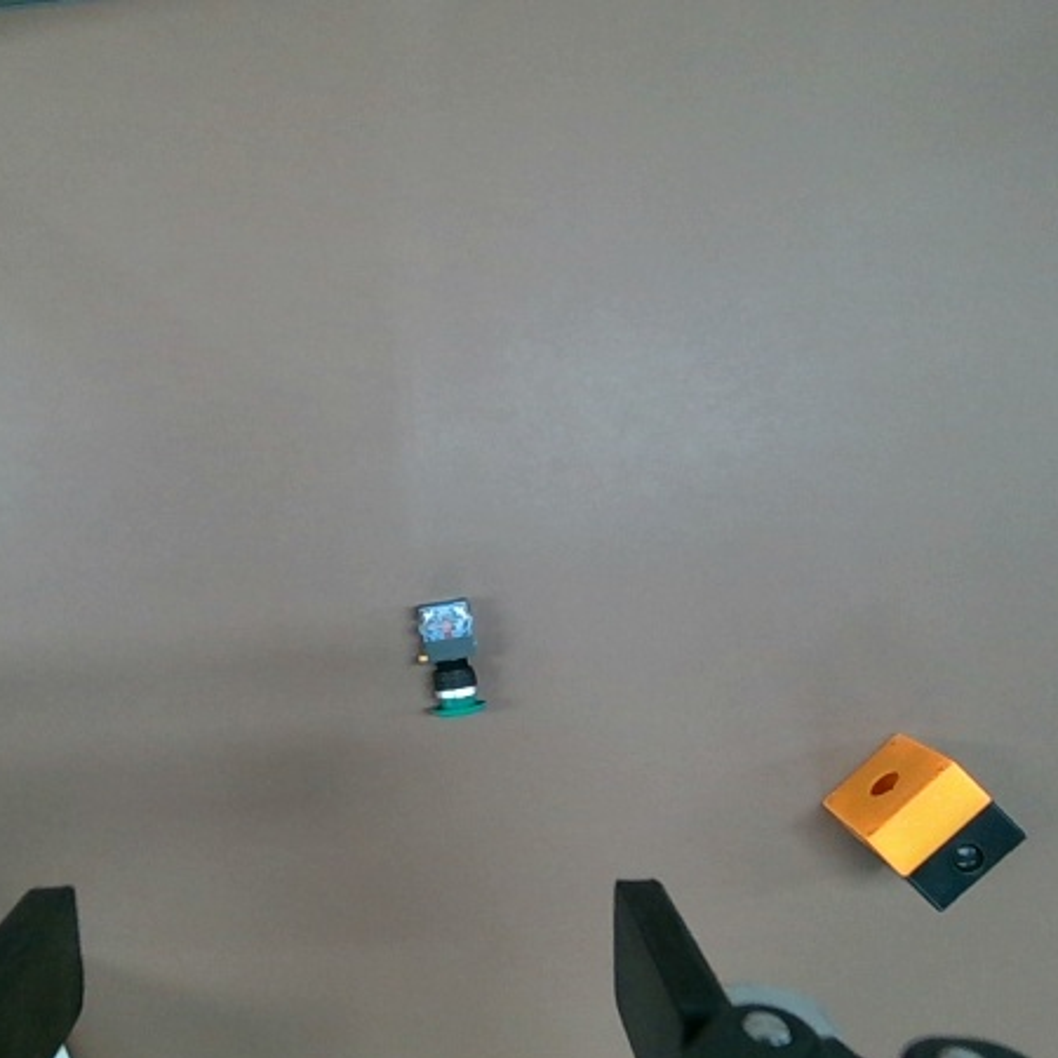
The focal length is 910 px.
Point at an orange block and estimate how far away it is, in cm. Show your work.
Position in the image: (911, 798)
Edges: (865, 843), (948, 760)
Size in pixels = √((948 − 865)² + (843 − 760)²) = 117 px
Actual size ≈ 7.2 cm
Depth = focal length × actual size / size in pixels = 910 × 7.2 / 117 = 56.0 cm
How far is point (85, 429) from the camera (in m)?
0.649
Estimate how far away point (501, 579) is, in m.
0.635
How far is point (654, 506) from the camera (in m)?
0.625
